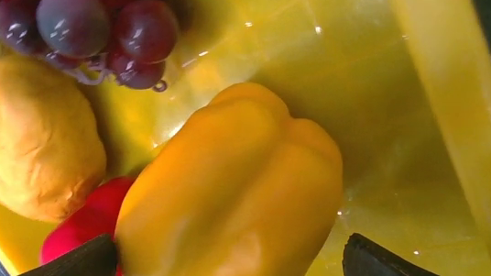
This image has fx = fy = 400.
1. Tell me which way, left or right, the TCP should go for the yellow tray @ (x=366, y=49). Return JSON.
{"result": "right"}
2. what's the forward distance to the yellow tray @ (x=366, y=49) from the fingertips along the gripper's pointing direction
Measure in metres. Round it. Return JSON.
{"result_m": 0.04}
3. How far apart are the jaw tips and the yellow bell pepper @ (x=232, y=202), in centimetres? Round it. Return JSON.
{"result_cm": 3}
